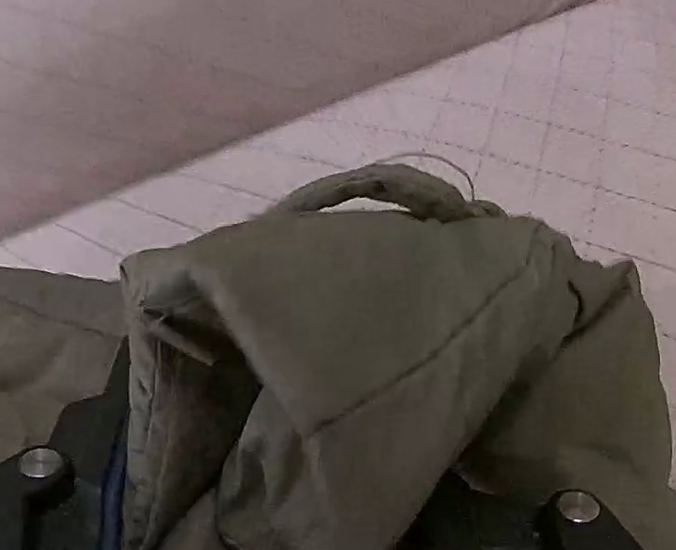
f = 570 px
**How far off is pixel x=656, y=464 from whoever took this picture?
Options: 10.5 cm | 5.8 cm**
10.5 cm

**How far off is the jacket @ x=399, y=338 from whoever took this picture?
Options: 4.4 cm | 2.6 cm | 7.5 cm | 1.5 cm**
7.5 cm

**How far off is pixel x=193, y=19 from whoever took this picture?
Options: 8.1 cm | 15.6 cm | 4.2 cm | 30.0 cm**
30.0 cm

**How far off is pixel x=658, y=317 from whoever took this picture?
Options: 24.5 cm | 39.4 cm | 101.3 cm | 63.2 cm**
24.5 cm

**How far off is pixel x=672, y=10 from whoever took this picture?
Options: 34.0 cm | 23.1 cm**
34.0 cm

